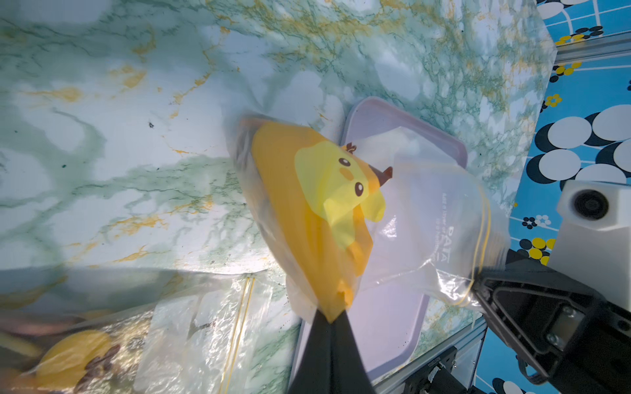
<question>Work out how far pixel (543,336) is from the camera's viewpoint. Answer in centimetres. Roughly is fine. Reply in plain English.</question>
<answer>Relative to the camera, pixel (543,336) sits at a depth of 15 centimetres.</answer>
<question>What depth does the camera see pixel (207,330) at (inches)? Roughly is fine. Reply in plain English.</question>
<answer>The z-distance from the camera to pixel (207,330) is 8 inches.</answer>
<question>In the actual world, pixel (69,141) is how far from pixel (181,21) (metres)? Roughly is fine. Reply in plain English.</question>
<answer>The estimated distance from pixel (181,21) to pixel (69,141) is 0.10 metres.</answer>
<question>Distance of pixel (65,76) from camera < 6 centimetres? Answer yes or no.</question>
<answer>no</answer>
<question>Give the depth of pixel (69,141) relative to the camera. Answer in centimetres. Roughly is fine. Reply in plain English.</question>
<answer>The distance between the lens and pixel (69,141) is 13 centimetres.</answer>
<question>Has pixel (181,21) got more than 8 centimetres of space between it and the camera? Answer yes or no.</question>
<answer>yes</answer>
